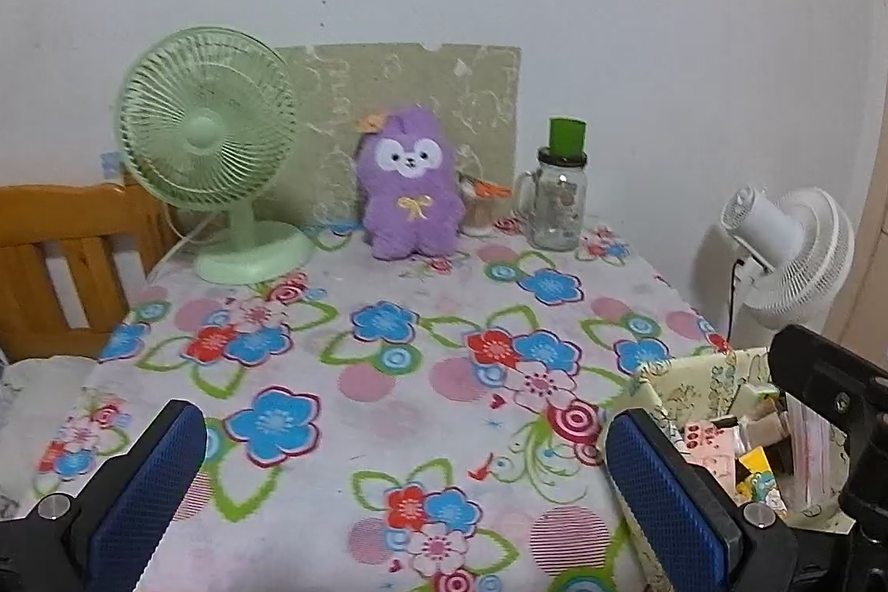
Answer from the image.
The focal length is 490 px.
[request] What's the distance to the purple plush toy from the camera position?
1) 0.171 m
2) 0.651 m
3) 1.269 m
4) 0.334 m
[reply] 2) 0.651 m
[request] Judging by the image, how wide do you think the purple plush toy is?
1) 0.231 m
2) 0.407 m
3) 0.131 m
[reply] 3) 0.131 m
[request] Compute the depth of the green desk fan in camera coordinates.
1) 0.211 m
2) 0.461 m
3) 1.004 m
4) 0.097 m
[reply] 2) 0.461 m
